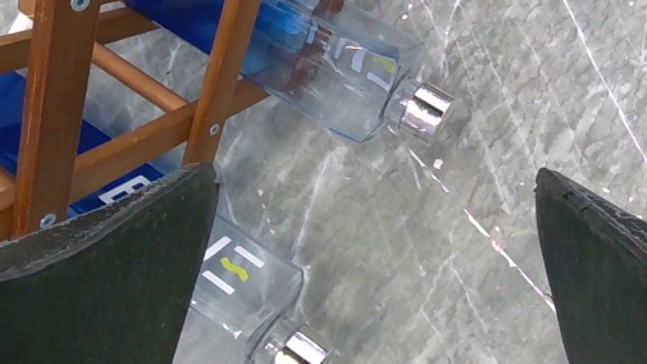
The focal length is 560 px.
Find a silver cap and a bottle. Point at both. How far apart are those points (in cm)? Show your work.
Silver cap: at (431, 101), depth ≈ 32.4 cm
Bottle: at (241, 336), depth ≈ 26.9 cm
Offset in the image plane ≈ 15.0 cm
Depth offset = 32.4 - 26.9 = 5.5 cm
Total distance = √(offset in the image plane² + depth offset²) = √(15.0² + 5.5²) = 16.0 cm
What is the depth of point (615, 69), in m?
0.42
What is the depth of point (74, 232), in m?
0.09
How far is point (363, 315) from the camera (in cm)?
36.4
